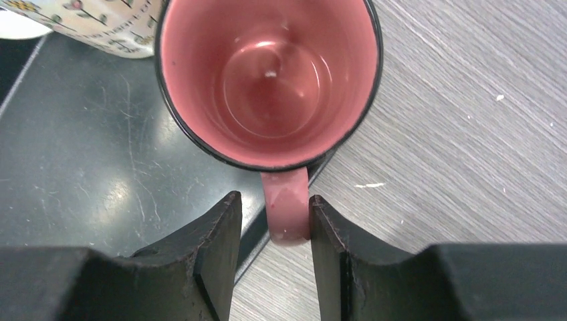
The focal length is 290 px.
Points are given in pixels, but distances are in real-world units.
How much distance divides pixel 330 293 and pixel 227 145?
0.067 metres

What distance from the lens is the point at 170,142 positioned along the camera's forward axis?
9.01 inches

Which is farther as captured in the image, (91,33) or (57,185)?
(57,185)

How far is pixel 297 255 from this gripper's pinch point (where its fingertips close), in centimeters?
11.3

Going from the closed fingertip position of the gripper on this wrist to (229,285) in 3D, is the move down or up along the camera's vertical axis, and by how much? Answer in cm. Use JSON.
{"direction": "down", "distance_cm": 3.0}

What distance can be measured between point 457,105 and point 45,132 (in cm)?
32.8

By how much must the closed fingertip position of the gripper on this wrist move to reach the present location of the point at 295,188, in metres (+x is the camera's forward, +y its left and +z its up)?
(-0.025, -0.010, 0.008)

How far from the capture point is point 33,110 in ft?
0.733

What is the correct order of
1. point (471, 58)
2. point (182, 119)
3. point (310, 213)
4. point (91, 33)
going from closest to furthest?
point (182, 119) → point (310, 213) → point (91, 33) → point (471, 58)

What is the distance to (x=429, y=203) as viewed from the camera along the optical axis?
240 millimetres

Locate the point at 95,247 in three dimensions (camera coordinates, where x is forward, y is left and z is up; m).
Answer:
(0.240, 0.155, -0.070)

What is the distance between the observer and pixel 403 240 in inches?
9.61

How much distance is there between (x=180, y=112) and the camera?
106 mm

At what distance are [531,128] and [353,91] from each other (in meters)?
0.211

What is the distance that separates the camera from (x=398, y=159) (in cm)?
23.4

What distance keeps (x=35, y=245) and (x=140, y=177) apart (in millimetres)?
108

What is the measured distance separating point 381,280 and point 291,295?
0.223 meters

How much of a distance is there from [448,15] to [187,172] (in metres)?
0.237

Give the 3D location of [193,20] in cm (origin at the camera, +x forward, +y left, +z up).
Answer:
(10.8, 3.3, 5.4)

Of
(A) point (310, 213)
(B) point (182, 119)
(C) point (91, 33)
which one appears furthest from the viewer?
(C) point (91, 33)

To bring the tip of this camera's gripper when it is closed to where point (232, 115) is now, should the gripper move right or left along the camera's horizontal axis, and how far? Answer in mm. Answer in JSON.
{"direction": "left", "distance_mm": 20}

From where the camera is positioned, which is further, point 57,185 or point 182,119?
point 57,185

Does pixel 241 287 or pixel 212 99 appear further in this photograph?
pixel 241 287

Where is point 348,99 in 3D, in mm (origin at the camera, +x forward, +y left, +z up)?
(118, -28, 27)

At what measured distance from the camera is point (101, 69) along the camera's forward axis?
220mm

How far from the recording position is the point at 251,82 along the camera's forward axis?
0.138 metres

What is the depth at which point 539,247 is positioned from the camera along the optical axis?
34mm
